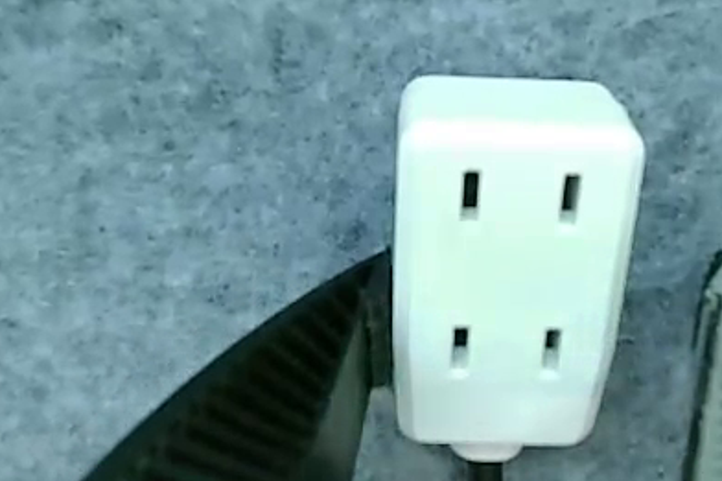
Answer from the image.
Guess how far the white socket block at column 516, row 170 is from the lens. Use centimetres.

10 centimetres.

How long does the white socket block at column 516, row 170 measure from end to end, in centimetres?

6 centimetres.

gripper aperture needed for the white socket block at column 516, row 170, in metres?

0.03 metres.

